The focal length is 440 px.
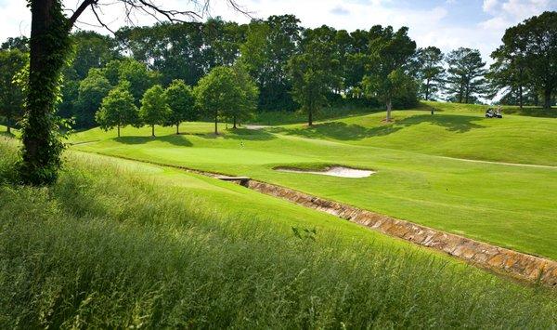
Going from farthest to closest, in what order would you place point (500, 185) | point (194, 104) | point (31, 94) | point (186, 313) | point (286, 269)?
point (194, 104), point (500, 185), point (31, 94), point (286, 269), point (186, 313)

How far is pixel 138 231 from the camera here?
7066mm

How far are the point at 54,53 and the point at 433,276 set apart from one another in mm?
10364

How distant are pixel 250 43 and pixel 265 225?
5.55 m

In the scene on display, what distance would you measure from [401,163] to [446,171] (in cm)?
541

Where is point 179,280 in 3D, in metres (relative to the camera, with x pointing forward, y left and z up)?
(4.86, 1.09, -1.27)

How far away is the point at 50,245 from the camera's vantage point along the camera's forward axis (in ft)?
17.8

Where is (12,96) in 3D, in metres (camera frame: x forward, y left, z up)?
(58.12, 35.19, 9.09)

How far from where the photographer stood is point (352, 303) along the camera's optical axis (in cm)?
500

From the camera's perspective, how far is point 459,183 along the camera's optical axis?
23516mm

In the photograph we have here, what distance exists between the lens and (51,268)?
5066 millimetres

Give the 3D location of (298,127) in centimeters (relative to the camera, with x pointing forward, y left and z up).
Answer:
(7006, -318, 592)

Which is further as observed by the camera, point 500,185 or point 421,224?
point 500,185

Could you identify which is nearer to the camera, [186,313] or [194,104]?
[186,313]

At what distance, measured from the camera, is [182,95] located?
6612 centimetres

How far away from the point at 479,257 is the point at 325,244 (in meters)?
6.56

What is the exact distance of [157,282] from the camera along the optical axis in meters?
4.76

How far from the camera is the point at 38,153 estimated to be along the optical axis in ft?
36.7

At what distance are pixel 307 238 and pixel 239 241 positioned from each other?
206cm

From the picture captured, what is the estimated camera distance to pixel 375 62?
7119cm

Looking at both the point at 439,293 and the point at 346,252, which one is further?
the point at 346,252

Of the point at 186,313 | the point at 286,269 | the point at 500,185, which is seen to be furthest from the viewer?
the point at 500,185

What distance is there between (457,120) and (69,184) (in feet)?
194
